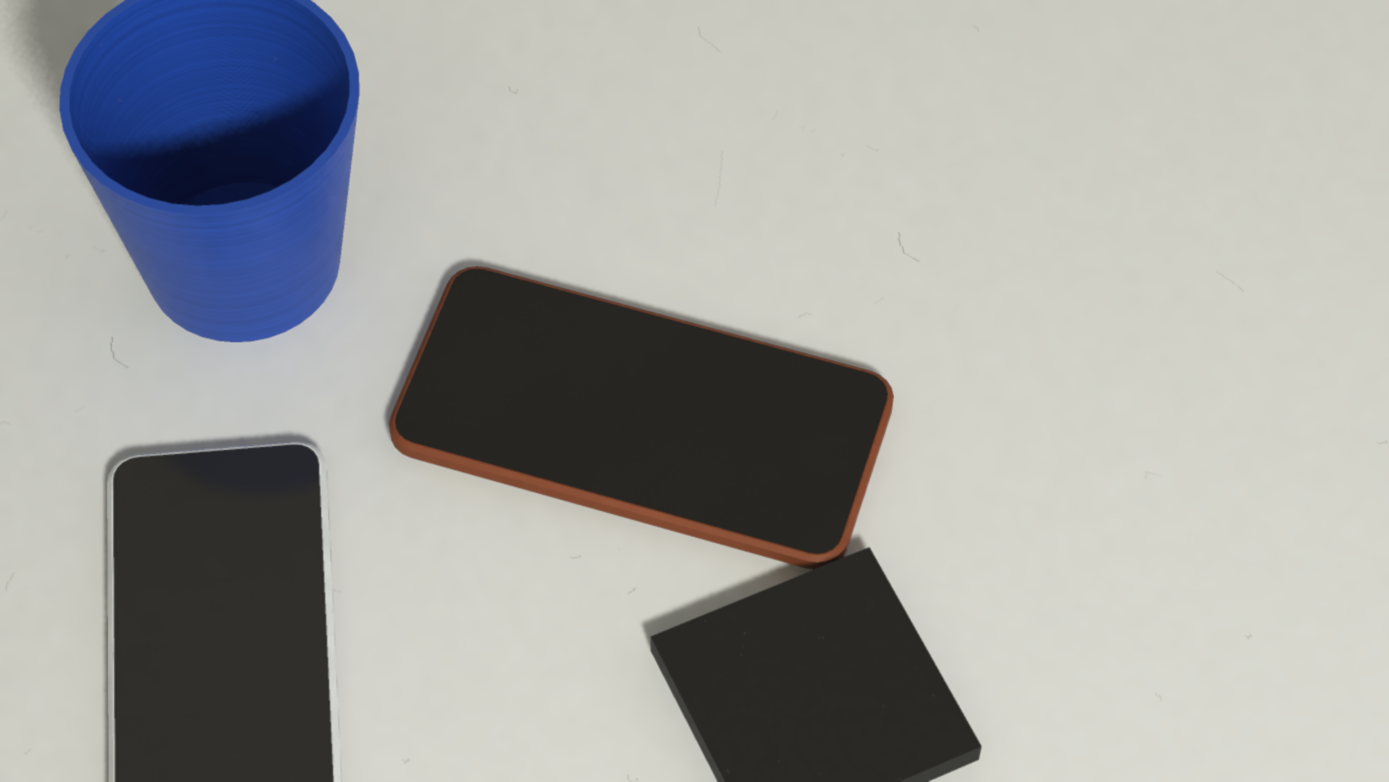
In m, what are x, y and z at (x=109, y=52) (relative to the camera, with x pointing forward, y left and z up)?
(0.973, 0.181, 0.105)

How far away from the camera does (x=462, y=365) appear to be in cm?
100.1

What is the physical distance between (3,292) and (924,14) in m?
0.327

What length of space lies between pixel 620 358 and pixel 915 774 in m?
0.170

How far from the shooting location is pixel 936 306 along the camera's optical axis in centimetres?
102.5

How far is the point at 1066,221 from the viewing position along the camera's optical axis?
41.08 inches

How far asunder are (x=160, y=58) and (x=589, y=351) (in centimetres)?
16.4

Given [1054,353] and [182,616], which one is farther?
[1054,353]

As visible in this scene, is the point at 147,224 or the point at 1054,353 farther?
the point at 1054,353

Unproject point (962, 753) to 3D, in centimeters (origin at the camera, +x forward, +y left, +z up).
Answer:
(93.0, -8.0, -10.8)

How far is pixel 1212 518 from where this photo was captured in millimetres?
985

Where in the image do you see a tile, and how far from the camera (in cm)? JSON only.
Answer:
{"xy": [816, 684], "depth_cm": 94.2}

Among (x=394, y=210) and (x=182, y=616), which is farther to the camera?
(x=394, y=210)

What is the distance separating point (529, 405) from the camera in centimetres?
99.4

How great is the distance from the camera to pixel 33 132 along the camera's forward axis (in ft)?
3.470

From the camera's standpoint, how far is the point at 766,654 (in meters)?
0.947

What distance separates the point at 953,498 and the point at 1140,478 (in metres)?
0.060

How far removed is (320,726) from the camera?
0.934 m

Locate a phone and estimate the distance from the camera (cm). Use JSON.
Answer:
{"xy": [644, 416], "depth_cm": 99.2}
